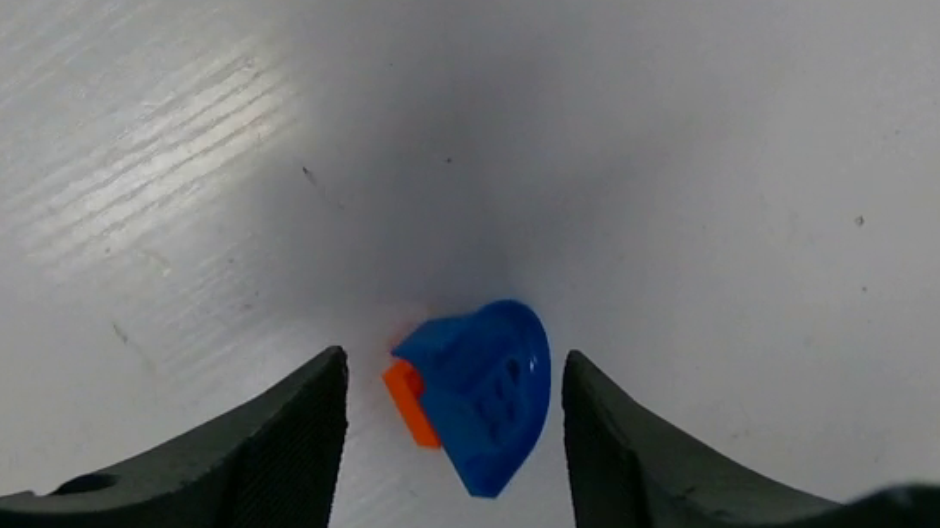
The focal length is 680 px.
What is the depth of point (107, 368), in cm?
17.4
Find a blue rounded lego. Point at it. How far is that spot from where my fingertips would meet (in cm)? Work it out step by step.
Where the fingertips would meet: at (452, 361), depth ≈ 14.9 cm
Blue rounded lego: at (493, 394), depth ≈ 17.2 cm
Ahead = object depth - fingertip depth = 17.2 - 14.9 = 2.3 cm
Right of the fingertips ≈ 0.9 cm
Down from the fingertips ≈ 1.1 cm
Distance = sqrt(ahead^2 + right^2 + down^2) = sqrt(2.3^2 + 0.9^2 + 1.1^2) = 2.7 cm
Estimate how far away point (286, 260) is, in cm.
17.5
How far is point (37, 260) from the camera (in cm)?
16.4
